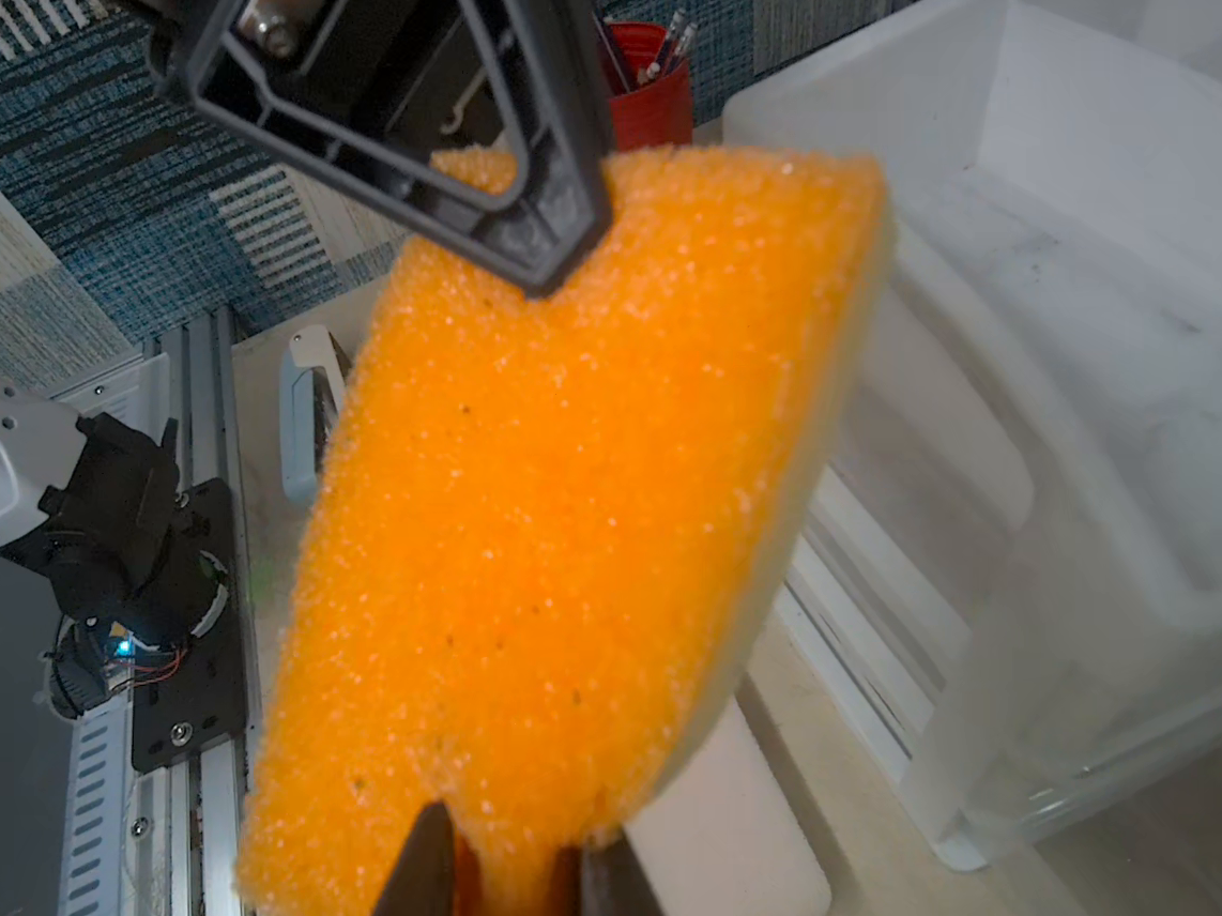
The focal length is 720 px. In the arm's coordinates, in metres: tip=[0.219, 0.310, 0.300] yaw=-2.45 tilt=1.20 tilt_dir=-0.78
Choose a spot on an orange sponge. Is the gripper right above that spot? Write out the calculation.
Orange sponge: at (574, 456)
Spot straight below the gripper: (520, 850)
Gap right in the picture ≈ 0.013 m
Gap up in the picture ≈ 0.041 m
Picture right, in the arm's axes = (cos(yaw), sin(yaw)) = (cos(-2.45), sin(-2.45)) = (-0.770, -0.638)
Picture up, in the arm's axes = (-sin(yaw), cos(yaw)) = (0.638, -0.770)
Move = gap right × picture right + gap up × picture up = 0.013 × (-0.770, -0.638) + 0.041 × (0.638, -0.770) = (0.016, -0.040) m
Goal = tip + move = (0.219, 0.310) + (0.016, -0.040) = (0.235, 0.270) m
Distance to move = √(0.016² + (-0.040)²) = 0.043 m
Lined up (within 0.02 m)? 0.043 ≥ 0.02, so no
